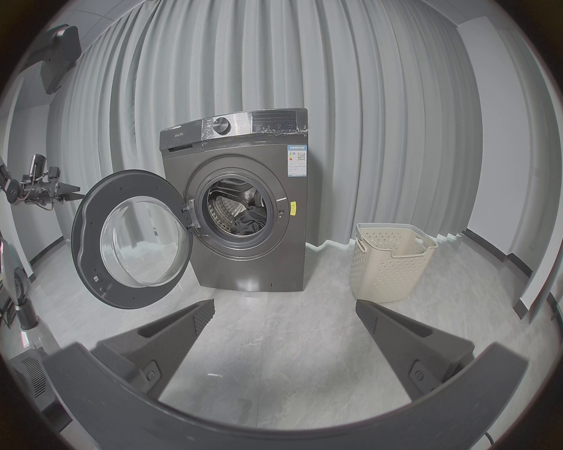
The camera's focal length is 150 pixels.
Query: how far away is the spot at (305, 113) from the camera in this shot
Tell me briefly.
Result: About 43 cm.
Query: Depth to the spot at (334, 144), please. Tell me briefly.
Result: The depth is 94 cm.
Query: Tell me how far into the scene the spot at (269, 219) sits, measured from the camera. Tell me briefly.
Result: The depth is 60 cm.
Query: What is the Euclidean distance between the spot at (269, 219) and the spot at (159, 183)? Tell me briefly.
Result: 43 cm
